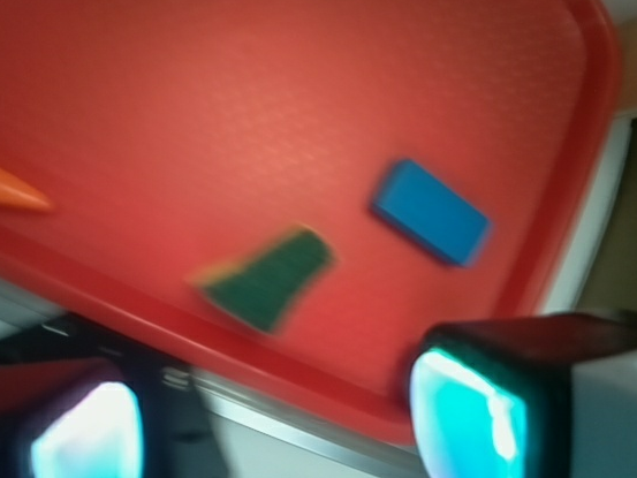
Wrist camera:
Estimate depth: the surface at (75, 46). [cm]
The distance from the camera to the surface at (75, 46) is 17.7cm.
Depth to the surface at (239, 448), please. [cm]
The range from the camera to the surface at (239, 448) is 20.4cm.
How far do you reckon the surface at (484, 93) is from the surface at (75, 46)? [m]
The real-world distance between the surface at (484, 93) and the surface at (75, 46) is approximately 0.236m.
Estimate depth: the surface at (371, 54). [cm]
The distance between the lens and the surface at (371, 54) is 22.2cm.
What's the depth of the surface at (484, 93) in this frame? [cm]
The distance between the lens and the surface at (484, 93) is 24.3cm.
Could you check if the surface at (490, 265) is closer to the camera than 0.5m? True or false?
true
